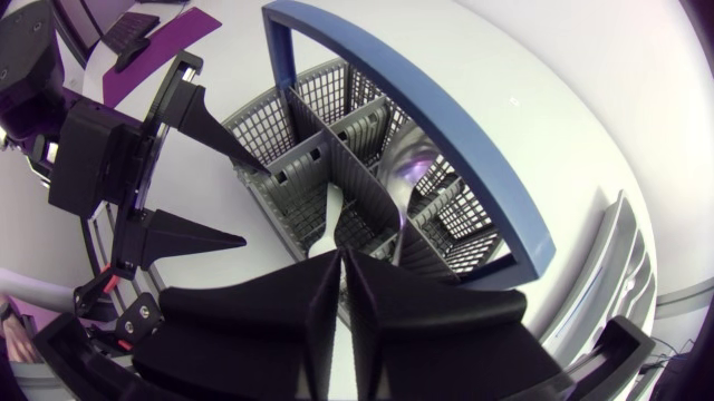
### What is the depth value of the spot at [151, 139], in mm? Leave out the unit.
120

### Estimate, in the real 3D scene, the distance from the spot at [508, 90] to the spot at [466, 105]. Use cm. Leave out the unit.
12.7

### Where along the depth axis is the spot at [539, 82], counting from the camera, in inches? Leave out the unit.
16.2

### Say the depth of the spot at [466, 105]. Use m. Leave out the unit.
0.365

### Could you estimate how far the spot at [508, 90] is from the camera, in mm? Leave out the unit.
389

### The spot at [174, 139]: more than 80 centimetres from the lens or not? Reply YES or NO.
NO.

